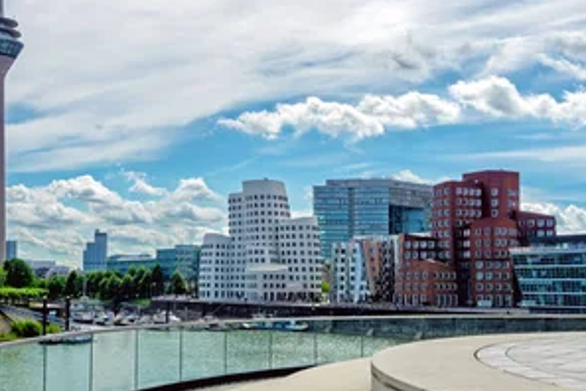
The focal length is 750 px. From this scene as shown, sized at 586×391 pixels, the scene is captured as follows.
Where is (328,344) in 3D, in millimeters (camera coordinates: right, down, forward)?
(580, 2533, 12608)

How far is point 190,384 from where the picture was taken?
416 inches

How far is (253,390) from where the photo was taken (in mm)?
9570

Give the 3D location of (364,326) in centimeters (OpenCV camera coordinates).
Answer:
(121, 230, 1309)

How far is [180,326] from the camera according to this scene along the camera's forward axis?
417 inches

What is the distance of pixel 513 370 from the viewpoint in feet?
23.7

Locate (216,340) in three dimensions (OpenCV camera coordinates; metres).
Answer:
(-1.17, 2.21, 11.12)

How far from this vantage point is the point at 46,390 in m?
7.81

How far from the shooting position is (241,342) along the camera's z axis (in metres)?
11.5

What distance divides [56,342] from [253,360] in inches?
163

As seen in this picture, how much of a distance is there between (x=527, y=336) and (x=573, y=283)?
7154cm

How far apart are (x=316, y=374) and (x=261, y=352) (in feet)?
8.58

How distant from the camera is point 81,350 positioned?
28.0 ft

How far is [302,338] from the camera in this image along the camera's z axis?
12.3m

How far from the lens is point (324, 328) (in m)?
12.7

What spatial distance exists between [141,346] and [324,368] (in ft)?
8.23
